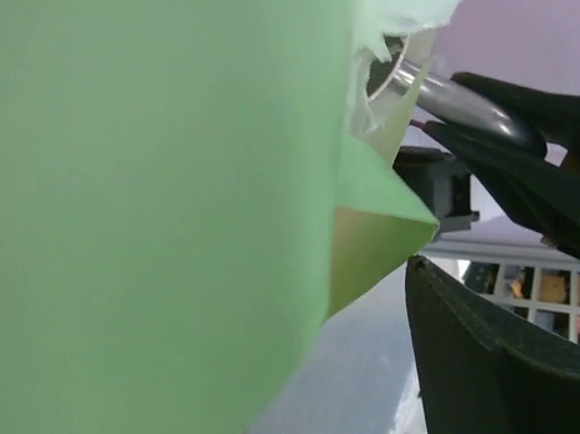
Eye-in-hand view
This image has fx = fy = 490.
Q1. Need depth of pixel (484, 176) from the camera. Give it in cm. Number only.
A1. 22.6

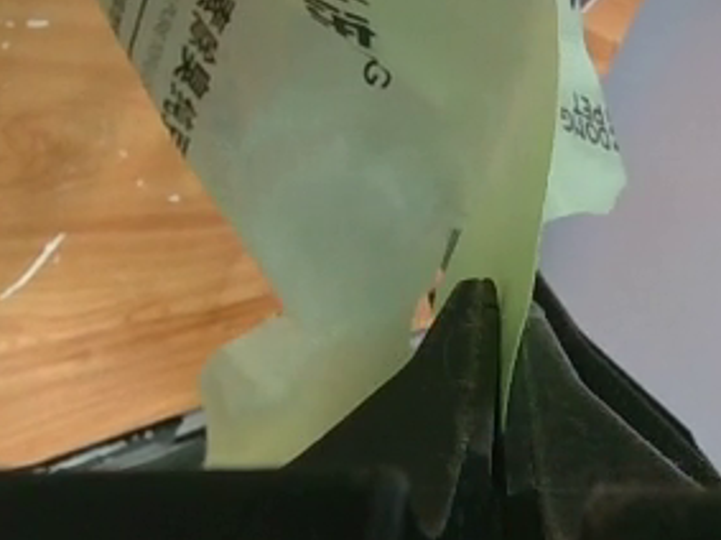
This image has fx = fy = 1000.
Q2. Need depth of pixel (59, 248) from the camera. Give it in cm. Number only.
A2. 42.4

